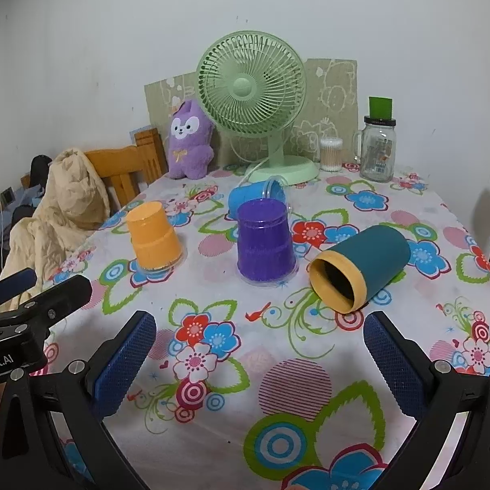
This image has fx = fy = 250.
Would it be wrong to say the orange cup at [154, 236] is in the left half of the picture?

no

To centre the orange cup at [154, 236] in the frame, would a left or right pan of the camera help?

left

